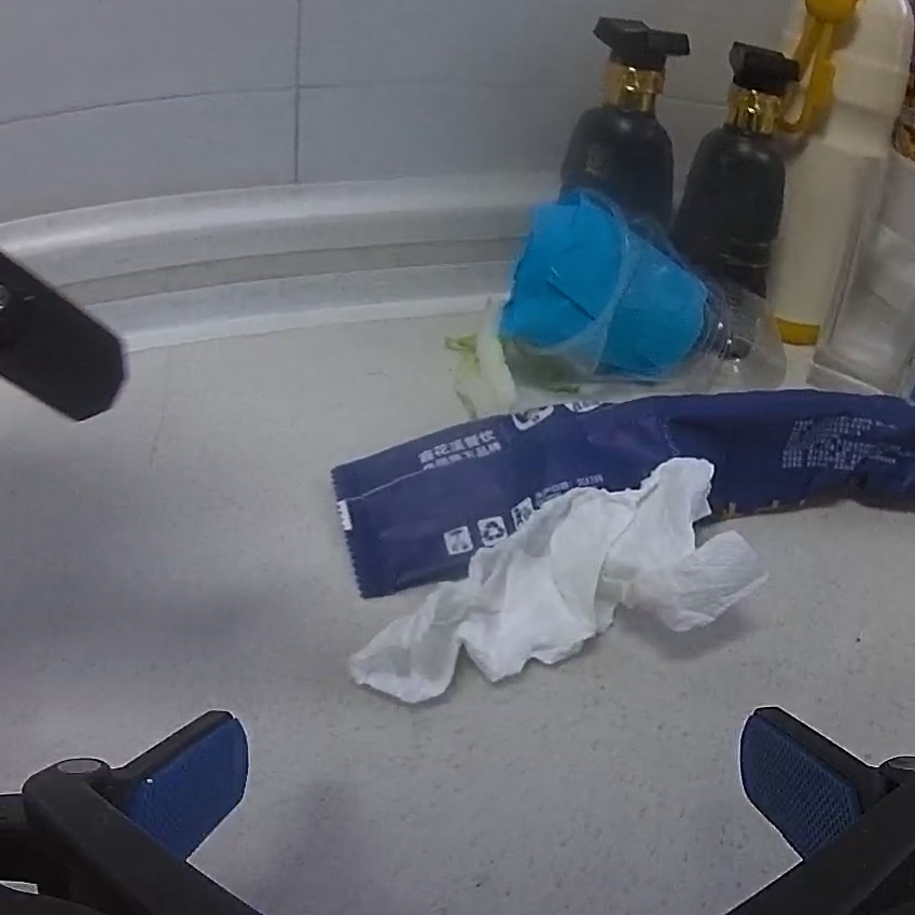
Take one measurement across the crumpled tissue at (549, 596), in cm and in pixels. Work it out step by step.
True size ≈ 4.2 cm
Edge pixels: (527, 521), (567, 658)
Size in the image = √((567 − 527)² + (658 − 521)²) = 143 px
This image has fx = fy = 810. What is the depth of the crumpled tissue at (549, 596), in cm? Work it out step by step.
Depth = focal length × true size / size in the image = 810 × 4.2 / 143 = 23.8 cm
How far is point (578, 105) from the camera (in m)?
0.36
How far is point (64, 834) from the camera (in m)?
0.07
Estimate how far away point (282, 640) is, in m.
0.22
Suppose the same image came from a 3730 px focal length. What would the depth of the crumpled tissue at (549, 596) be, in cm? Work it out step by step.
Depth = focal length × true size / size in the image = 3730 × 4.2 / 143 = 109.6 cm
